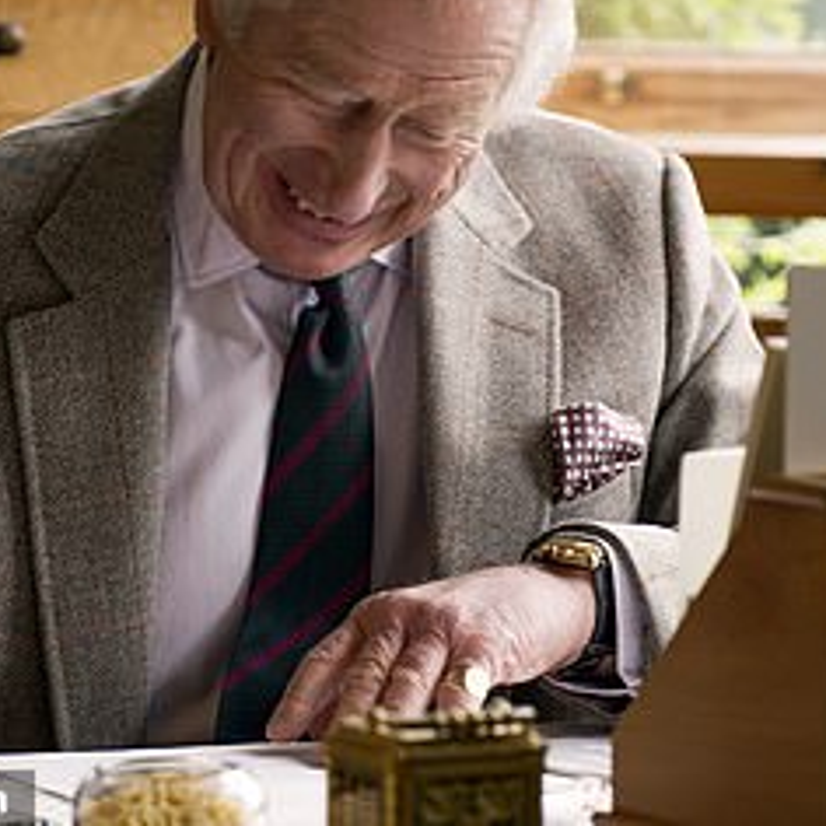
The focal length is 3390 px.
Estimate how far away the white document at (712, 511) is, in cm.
167.4
